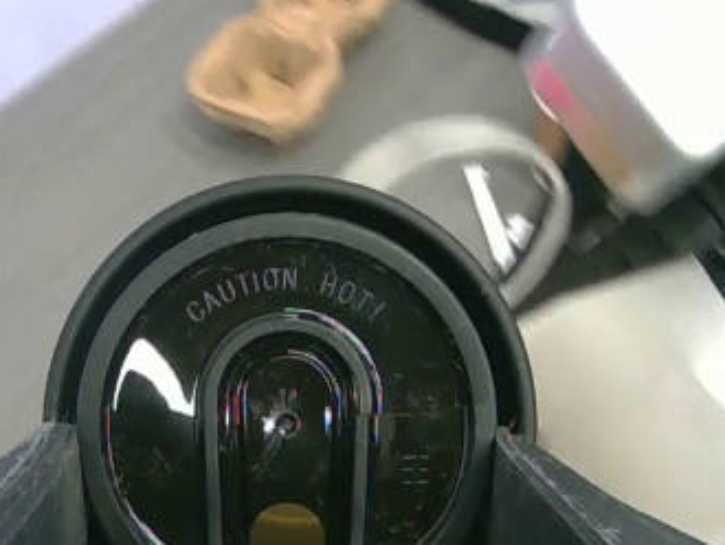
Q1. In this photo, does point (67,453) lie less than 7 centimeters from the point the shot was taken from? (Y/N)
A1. N.

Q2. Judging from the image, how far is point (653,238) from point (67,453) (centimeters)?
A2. About 17.8 centimeters.

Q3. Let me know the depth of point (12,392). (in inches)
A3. About 23.2 inches.

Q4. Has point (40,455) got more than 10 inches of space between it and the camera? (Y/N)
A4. N.

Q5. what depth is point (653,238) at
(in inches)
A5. About 9.6 inches.

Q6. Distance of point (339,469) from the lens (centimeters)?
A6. About 13.5 centimeters.

